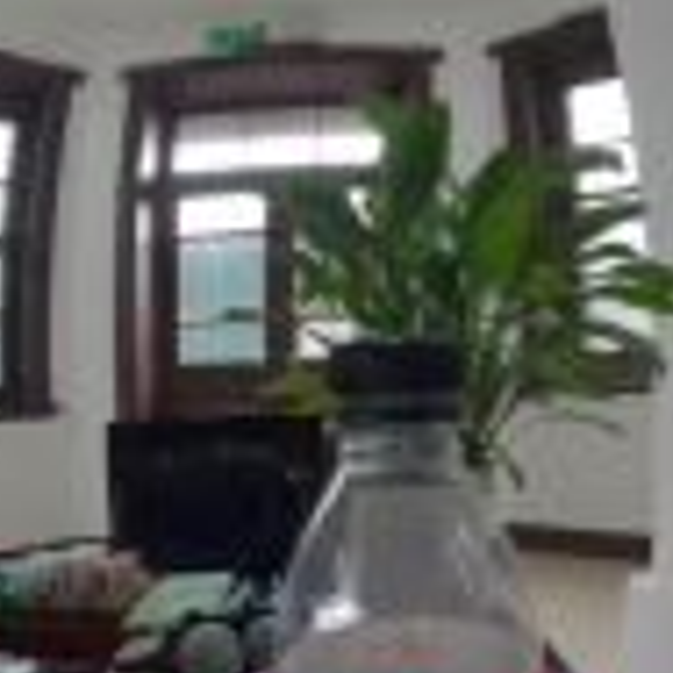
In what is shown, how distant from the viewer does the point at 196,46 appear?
446.7cm

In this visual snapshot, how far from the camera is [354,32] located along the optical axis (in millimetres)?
4465

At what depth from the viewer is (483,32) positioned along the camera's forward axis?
4471 mm

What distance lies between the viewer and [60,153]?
14.076 feet

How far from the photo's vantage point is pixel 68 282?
428.4cm

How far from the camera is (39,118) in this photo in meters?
4.261

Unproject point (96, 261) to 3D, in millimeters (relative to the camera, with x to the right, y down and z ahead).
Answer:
(-1761, -586, 4345)

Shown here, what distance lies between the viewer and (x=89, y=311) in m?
4.314

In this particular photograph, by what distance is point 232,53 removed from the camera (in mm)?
4413

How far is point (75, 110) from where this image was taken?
4333 millimetres
